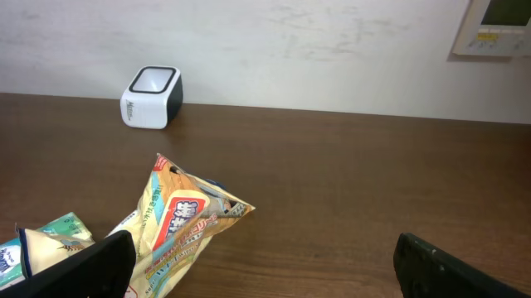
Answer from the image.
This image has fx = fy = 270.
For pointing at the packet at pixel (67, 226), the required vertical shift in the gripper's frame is down.
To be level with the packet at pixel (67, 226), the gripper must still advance 139 mm.
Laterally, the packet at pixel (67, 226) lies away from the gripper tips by 199 mm to the left.
